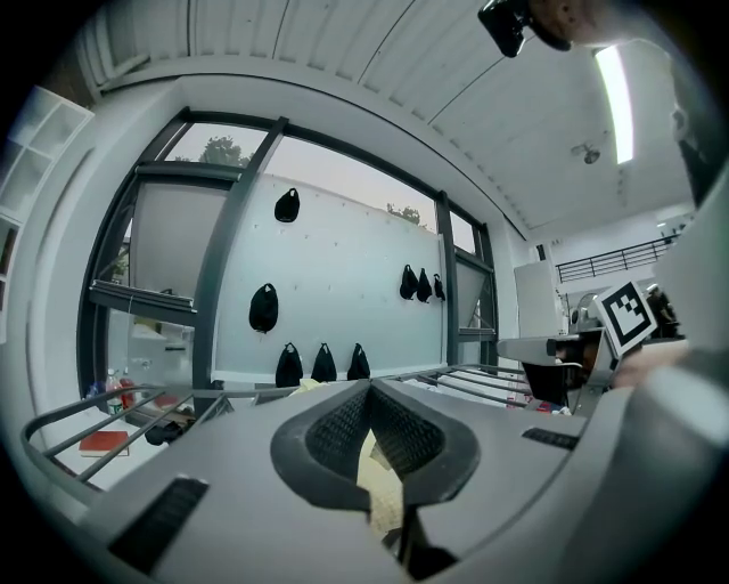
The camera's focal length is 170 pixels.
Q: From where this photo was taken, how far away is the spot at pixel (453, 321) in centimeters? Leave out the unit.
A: 135
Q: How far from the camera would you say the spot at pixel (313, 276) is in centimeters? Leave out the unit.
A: 97
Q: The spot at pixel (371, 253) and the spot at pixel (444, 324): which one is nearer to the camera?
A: spot at pixel (371, 253)
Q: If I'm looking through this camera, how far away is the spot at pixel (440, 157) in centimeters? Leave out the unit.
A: 126
